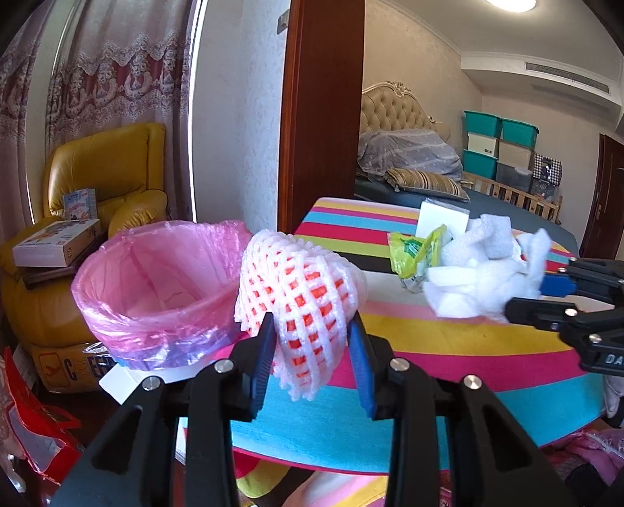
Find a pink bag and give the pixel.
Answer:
(152, 283)

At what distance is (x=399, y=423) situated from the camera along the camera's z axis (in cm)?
5.6

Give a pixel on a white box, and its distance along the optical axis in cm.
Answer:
(442, 219), 28.7 cm

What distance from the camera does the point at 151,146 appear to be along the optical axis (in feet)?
3.592

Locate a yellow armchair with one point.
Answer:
[96,179]

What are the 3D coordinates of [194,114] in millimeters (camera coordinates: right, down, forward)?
(-690, -824, 1178)

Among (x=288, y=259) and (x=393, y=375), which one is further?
(x=288, y=259)

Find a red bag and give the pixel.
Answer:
(36,428)

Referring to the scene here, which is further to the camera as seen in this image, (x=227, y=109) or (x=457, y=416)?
(x=227, y=109)

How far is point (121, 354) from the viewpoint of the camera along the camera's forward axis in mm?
175

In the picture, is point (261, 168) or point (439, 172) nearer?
point (261, 168)

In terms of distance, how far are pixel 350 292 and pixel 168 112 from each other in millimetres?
1692

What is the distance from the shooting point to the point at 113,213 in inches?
37.91

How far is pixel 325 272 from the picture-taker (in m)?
0.111

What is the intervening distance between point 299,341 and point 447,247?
209mm

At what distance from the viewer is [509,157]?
240.6 centimetres

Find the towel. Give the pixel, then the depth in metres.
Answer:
[474,287], 0.143 metres

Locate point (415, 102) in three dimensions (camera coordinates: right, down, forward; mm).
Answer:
(1137, -1679, 2209)

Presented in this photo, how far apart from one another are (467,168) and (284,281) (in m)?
3.964

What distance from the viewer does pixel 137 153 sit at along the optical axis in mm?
1028

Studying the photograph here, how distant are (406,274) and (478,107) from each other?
4607mm

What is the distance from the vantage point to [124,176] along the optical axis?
1.007 metres
